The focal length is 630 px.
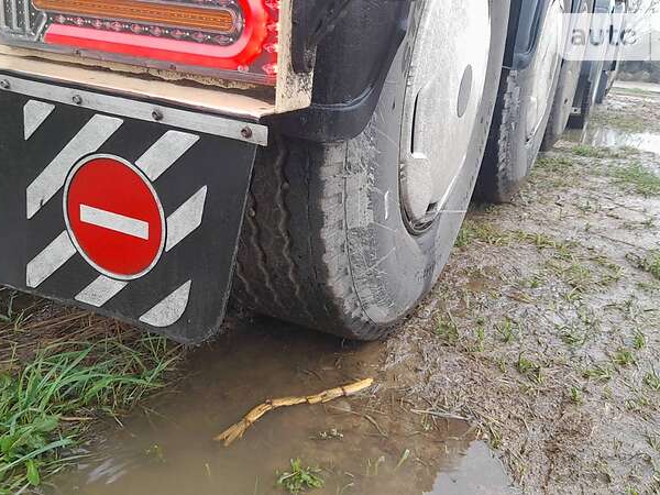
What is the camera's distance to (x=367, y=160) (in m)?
1.15

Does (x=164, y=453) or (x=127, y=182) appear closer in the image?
(x=127, y=182)

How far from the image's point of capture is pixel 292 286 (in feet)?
4.03

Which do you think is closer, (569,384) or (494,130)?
(569,384)

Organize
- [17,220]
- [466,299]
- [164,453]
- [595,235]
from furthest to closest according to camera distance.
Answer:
1. [595,235]
2. [466,299]
3. [164,453]
4. [17,220]

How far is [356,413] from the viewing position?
4.52 feet

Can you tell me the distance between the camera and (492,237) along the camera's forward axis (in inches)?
95.5

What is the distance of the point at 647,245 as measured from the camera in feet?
8.29

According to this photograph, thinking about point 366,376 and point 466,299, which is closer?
point 366,376

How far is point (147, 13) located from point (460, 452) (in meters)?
1.01

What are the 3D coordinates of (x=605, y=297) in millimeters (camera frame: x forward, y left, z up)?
(2030, -879, -160)

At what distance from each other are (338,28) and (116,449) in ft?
2.86

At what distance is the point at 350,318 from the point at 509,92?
47.1 inches

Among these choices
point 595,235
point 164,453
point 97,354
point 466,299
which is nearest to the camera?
point 164,453

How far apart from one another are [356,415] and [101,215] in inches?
27.9

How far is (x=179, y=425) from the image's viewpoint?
1.29 meters

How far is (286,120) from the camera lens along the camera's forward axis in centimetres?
96

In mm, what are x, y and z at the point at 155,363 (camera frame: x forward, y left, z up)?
(1442, 397, -264)

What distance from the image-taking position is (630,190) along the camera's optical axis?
131 inches

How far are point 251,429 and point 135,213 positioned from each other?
0.57 metres

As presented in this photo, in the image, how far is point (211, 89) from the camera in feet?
2.76

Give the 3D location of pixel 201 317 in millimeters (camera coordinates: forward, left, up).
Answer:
(933, 189, -103)

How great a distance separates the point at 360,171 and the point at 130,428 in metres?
0.69
